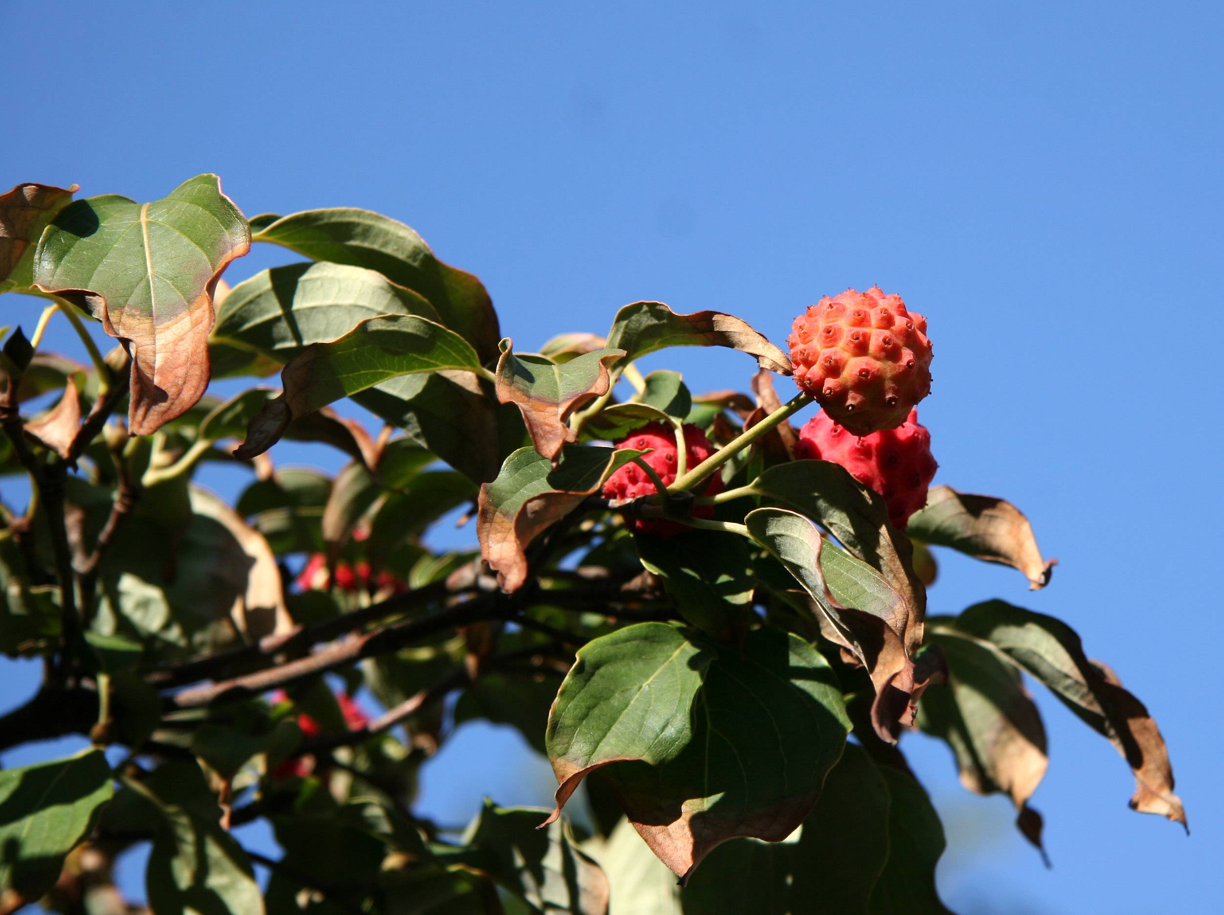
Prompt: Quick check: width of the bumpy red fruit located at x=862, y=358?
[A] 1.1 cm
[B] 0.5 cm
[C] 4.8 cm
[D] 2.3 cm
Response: [D]

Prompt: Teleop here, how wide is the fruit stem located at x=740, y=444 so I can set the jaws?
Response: 0.2 cm

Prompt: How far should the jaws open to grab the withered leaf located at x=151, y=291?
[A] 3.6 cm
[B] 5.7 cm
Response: [A]

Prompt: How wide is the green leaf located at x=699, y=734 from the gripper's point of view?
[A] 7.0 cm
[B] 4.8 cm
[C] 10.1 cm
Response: [B]

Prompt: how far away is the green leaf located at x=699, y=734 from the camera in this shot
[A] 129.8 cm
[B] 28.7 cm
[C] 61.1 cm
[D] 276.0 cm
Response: [B]

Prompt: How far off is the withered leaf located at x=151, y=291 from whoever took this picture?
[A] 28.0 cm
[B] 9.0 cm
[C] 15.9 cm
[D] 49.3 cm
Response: [A]

